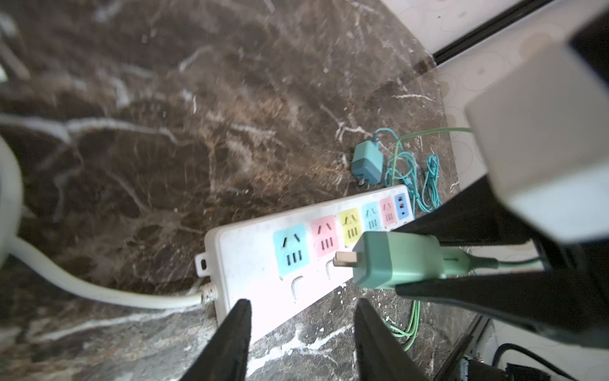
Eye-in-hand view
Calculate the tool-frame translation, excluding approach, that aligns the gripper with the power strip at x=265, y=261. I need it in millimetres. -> left 28, down 31
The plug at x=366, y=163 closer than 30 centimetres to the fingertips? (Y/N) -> Y
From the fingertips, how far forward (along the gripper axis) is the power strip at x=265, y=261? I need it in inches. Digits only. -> 2.4
